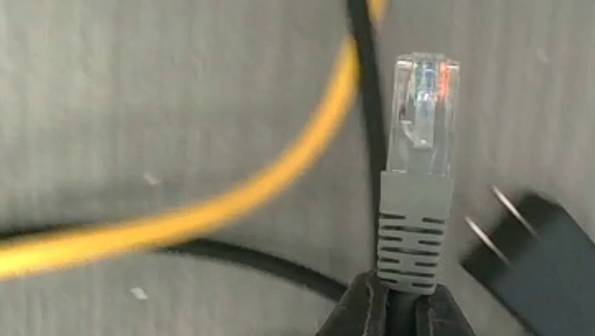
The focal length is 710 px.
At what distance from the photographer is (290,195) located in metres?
0.221

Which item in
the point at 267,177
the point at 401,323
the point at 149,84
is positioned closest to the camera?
the point at 401,323

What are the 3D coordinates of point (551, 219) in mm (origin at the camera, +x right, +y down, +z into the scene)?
(78, 16, 211)

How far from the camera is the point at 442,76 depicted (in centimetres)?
12.4

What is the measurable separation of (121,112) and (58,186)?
0.027 metres

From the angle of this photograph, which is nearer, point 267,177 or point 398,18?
point 267,177

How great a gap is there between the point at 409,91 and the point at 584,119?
133 mm

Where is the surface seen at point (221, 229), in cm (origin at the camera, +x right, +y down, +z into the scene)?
(-2.2, 1.9, 21.9)

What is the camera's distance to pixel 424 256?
128 millimetres

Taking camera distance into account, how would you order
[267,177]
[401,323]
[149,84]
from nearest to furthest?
1. [401,323]
2. [267,177]
3. [149,84]

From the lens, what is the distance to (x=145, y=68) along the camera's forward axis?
0.208 meters

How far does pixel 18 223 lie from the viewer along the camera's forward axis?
0.209 metres

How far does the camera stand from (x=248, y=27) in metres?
0.210

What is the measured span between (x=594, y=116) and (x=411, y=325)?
15.3 cm

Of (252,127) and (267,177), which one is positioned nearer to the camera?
(267,177)

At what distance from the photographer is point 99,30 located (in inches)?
8.05

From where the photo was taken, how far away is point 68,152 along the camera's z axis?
208mm

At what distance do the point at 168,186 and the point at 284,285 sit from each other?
4.6 centimetres

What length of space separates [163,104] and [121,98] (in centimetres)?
1.1

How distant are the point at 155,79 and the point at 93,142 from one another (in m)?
0.024

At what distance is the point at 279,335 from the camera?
22.8 centimetres

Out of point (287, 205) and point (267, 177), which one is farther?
point (287, 205)

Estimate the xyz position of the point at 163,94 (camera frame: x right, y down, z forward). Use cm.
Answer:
(-3.6, -2.0, 21.0)
